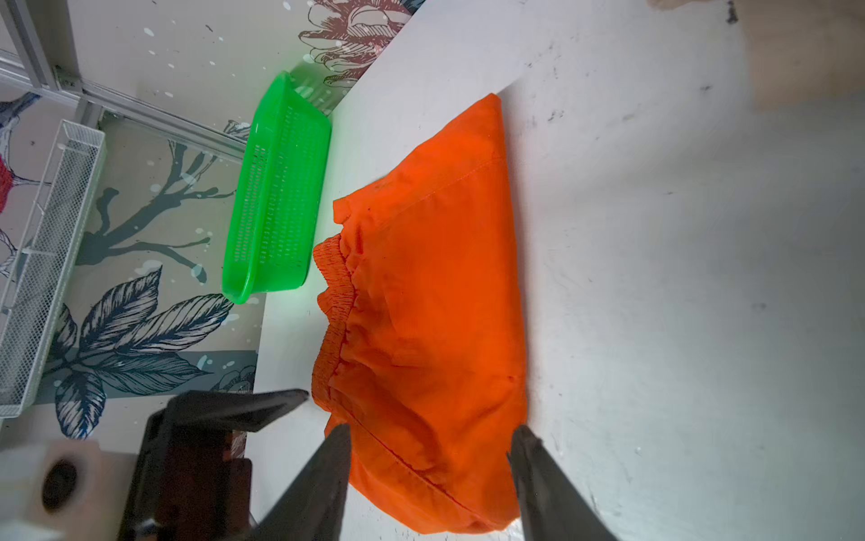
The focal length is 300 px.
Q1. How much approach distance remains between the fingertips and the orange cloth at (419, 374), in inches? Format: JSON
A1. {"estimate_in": 5.5}

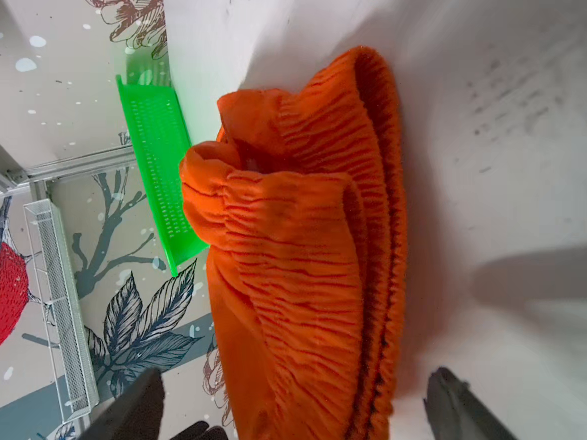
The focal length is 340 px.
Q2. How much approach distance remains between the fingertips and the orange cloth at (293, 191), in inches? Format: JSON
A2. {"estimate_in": 1.5}

